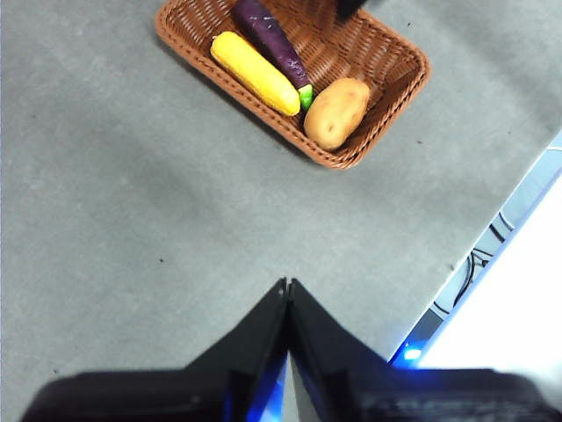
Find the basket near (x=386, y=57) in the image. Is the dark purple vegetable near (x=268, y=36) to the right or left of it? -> left
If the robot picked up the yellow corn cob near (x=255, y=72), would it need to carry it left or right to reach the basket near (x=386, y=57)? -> right
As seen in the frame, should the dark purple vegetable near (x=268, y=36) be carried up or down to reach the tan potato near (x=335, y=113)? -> down
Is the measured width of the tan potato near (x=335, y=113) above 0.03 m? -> Yep
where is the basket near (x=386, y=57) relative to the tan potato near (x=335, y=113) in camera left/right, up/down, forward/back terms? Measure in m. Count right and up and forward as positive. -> 0.068, 0.079, 0.040
